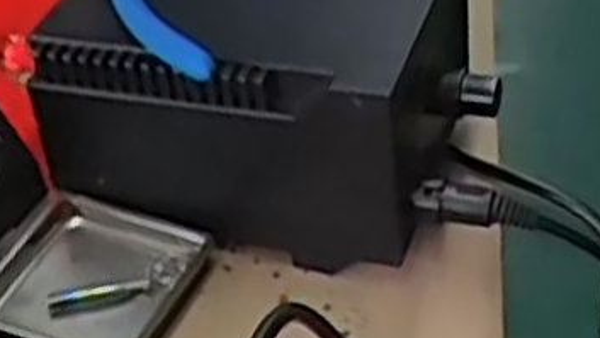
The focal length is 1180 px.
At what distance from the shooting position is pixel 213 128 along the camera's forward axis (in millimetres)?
414

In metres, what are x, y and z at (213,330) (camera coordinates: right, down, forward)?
(-0.031, 0.058, 0.424)

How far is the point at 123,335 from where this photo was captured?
422mm

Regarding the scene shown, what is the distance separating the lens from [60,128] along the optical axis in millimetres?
442

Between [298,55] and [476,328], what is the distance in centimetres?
11.8

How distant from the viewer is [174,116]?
416 millimetres

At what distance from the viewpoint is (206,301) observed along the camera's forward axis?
1.437 ft

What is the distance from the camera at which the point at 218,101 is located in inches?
16.06

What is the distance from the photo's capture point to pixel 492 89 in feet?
1.417

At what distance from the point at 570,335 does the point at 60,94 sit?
0.207 meters

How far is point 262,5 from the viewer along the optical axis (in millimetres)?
444

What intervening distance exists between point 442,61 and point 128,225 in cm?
13.4

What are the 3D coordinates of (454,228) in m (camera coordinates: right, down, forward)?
(0.057, 0.022, 0.428)

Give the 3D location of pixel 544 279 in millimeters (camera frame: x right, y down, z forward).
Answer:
(91, 41, 430)

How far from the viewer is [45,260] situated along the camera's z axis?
1.503 ft
